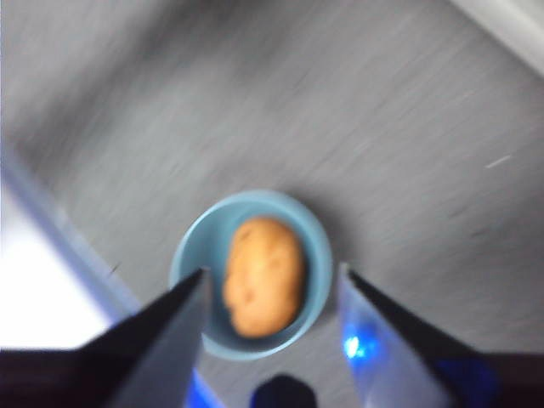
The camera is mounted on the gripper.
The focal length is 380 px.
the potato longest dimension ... 4 in.
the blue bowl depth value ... 13 in.
